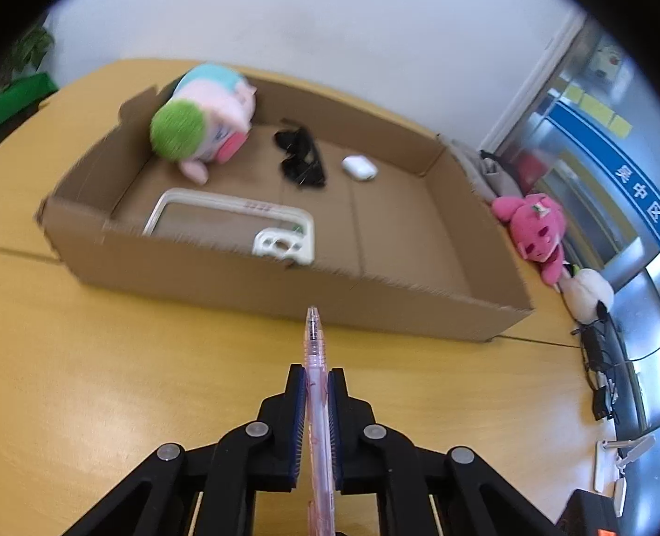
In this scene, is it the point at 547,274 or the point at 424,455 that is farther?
the point at 547,274

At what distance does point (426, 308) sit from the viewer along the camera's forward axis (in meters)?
0.21

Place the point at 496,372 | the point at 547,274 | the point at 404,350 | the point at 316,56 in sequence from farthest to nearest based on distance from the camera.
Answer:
the point at 316,56
the point at 547,274
the point at 496,372
the point at 404,350

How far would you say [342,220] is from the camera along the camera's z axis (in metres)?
0.33

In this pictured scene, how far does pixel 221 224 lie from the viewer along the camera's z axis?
0.25 m

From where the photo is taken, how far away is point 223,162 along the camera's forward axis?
29.5 cm

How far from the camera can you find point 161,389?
15.6 centimetres

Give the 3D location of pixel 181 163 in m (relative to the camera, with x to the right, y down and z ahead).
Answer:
(-0.152, -0.113, 0.258)

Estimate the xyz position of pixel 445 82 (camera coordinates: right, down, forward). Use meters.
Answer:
(0.378, -0.616, 0.741)

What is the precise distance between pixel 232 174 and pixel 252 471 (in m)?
0.31

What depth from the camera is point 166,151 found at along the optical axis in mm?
224

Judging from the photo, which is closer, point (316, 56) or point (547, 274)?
point (547, 274)

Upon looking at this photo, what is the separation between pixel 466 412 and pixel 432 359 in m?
0.07

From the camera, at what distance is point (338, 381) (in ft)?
0.33

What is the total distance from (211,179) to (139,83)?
0.45 metres

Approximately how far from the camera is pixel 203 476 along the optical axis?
0.184 ft

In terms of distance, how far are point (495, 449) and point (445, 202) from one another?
364mm

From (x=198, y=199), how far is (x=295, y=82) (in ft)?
2.10

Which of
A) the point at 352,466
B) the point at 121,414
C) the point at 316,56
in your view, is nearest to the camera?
the point at 352,466

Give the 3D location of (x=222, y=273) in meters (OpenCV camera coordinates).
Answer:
(-0.063, 0.002, 0.162)

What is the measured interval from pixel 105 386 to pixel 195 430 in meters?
0.07

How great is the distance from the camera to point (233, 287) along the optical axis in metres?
0.18

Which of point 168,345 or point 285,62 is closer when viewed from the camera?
point 168,345
